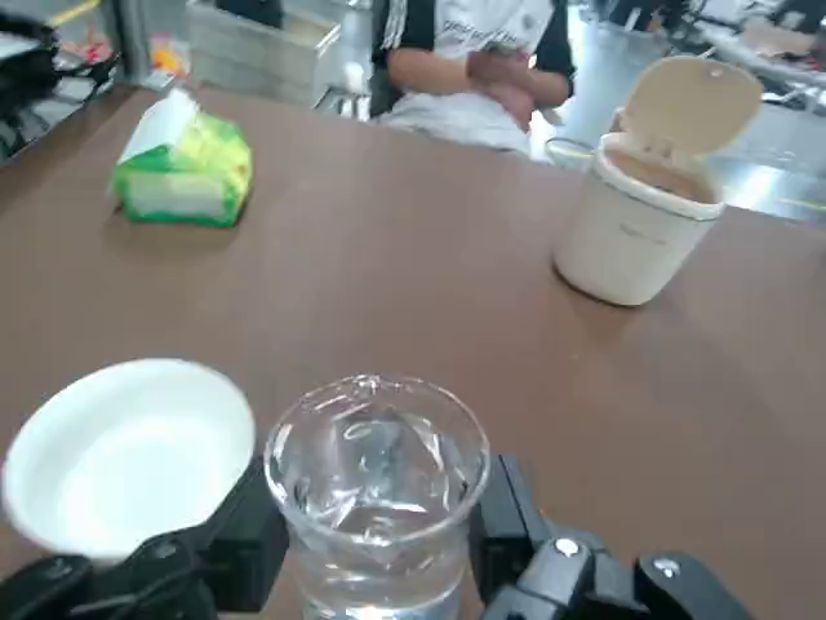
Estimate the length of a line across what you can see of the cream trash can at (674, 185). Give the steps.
Actual span ≈ 12.5 cm
Endpoints: (595, 153), (724, 206)
Span in the image = sqrt((724 - 595)^2 + (206 - 153)^2) = 139 px
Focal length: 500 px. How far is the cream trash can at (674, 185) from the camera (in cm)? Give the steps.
Distance = focal length * actual span / span in the image = 500 * 12.5 / 139 = 45.0 cm
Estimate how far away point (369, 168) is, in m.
0.640
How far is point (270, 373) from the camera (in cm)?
37.8
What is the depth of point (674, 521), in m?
0.358
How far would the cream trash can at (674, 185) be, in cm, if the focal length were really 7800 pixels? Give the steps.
Distance = focal length * actual span / span in the image = 7800 * 12.5 / 139 = 701.4 cm
